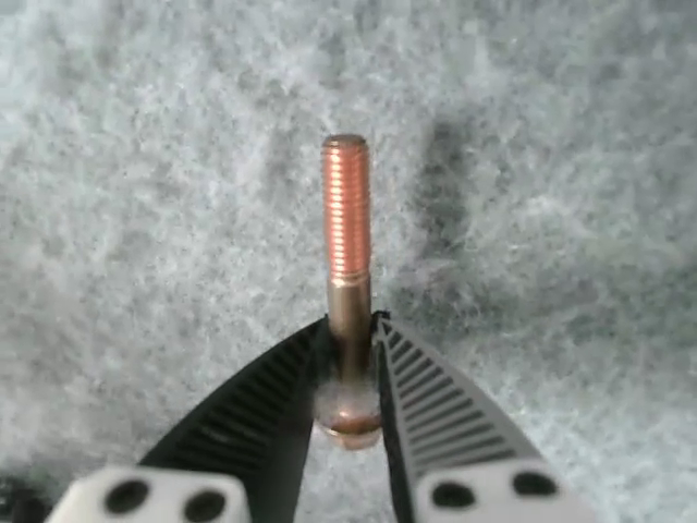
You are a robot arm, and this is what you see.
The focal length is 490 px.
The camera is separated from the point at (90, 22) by 11.7 cm.
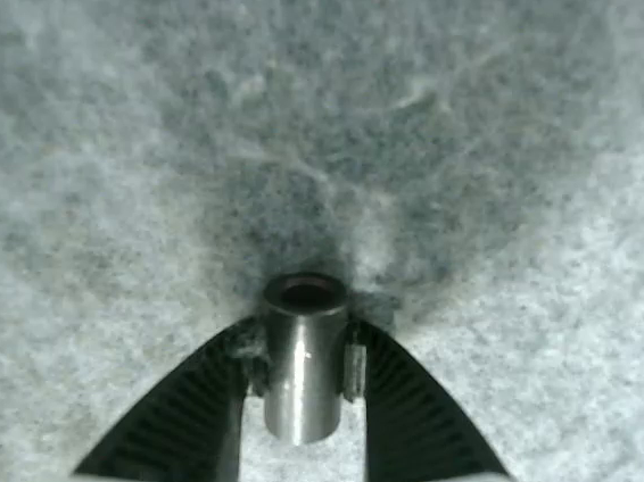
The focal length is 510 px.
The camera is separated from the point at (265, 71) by 11.4 cm.
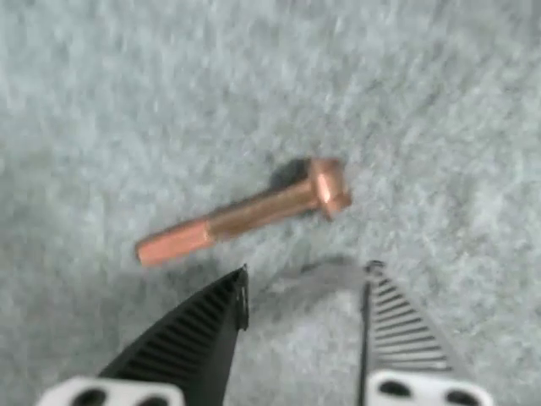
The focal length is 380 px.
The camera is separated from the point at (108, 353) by 18.3 cm.
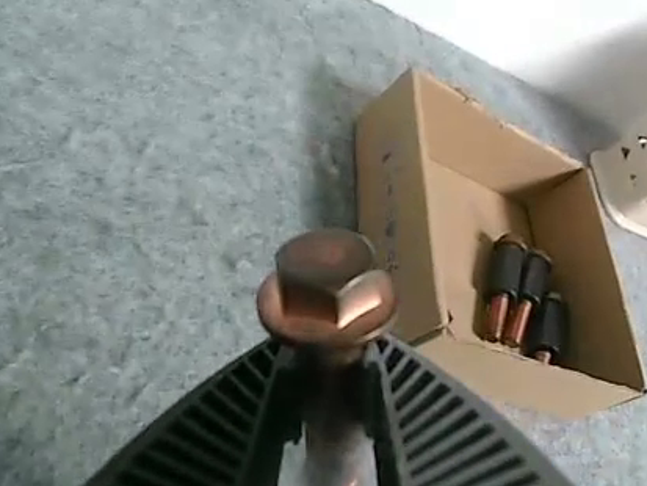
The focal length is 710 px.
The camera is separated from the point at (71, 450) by 23.1 cm.
